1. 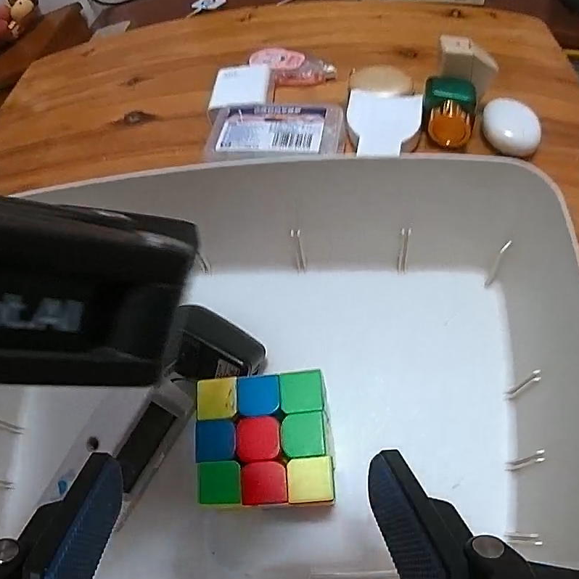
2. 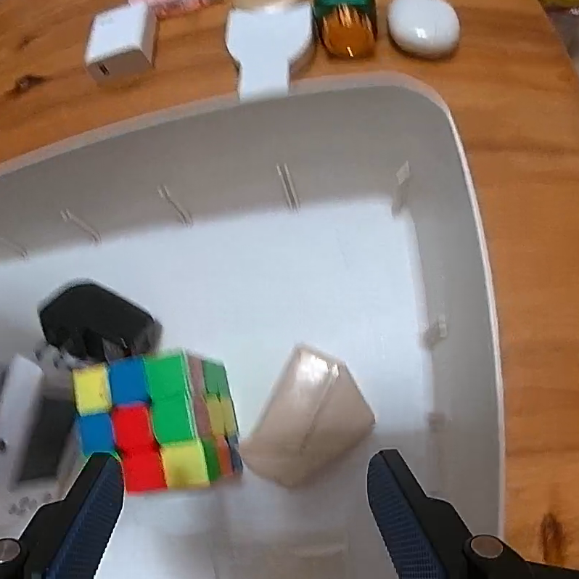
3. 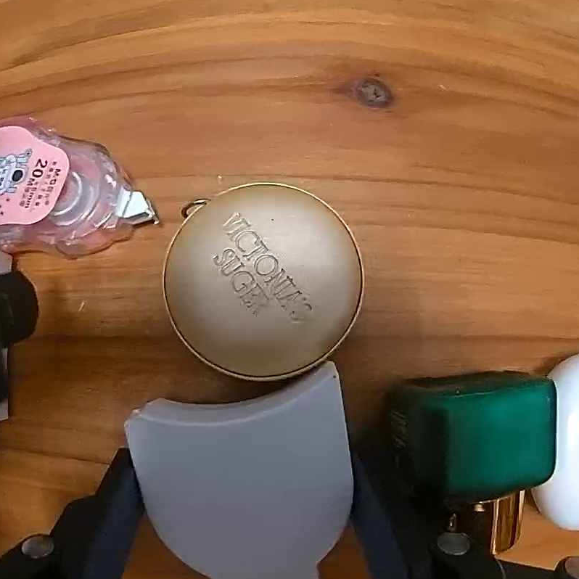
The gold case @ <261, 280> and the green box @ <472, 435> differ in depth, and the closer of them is the green box.
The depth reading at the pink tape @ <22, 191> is 5 inches.
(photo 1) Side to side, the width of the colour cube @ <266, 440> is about 2 inches.
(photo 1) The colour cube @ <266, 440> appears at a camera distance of 7 inches.
